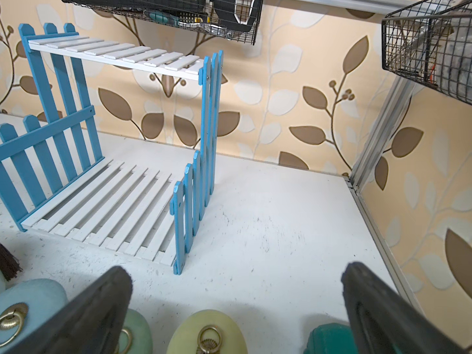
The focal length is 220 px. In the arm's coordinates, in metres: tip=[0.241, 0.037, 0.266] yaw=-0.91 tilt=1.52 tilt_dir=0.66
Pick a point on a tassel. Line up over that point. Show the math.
Tassel: pixel (7, 262)
Spot straight below the gripper: below the picture
Gap right in the picture ≈ -0.298 m
Gap up in the picture ≈ 0.134 m
Picture right, in the arm's axes = (cos(yaw), sin(yaw)) = (cos(-0.91), sin(-0.91)) = (0.614, -0.790)
Picture up, in the arm's axes = (-sin(yaw), cos(yaw)) = (0.790, 0.614)
Move = gap right * picture right + gap up * picture up = -0.298 * (0.614, -0.790) + 0.134 * (0.790, 0.614) = (-0.077, 0.318) m
New position = tip + move = (0.241, 0.037) + (-0.077, 0.318) = (0.164, 0.355) m
Distance to move = sqrt((-0.077)^2 + 0.318^2) = 0.327 m
Lined up before the move (within 0.02 m)? 0.327 >= 0.02, so no
